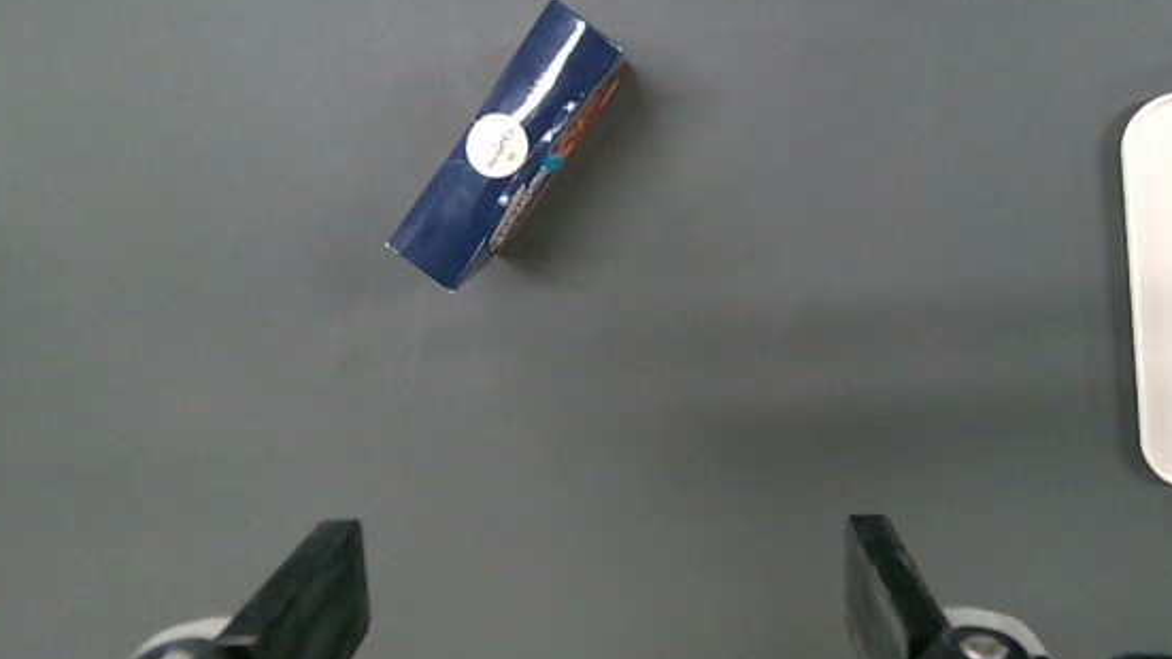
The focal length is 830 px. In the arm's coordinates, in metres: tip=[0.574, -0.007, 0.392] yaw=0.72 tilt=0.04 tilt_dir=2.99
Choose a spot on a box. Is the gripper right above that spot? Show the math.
Box: pixel (509, 175)
Going straight down, the gripper lands at: (653, 256)
Offset right in the image ≈ -0.070 m
Offset up in the image ≈ 0.059 m
Image right, in the arm's axes = (cos(yaw), sin(yaw)) = (cos(0.72), sin(0.72)) = (0.752, 0.659)
Image up, in the arm's axes = (-sin(yaw), cos(yaw)) = (-0.659, 0.752)
Move = offset right × image right + offset up × image up = -0.070 × (0.752, 0.659) + 0.059 × (-0.659, 0.752) = (-0.092, -0.002) m
New position = tip + move = (0.574, -0.007) + (-0.092, -0.002) = (0.482, -0.009) m
Distance to move = √((-0.092)² + (-0.002)²) = 0.092 m
Lined up (within 0.02 m)? 0.092 ≥ 0.02, so no
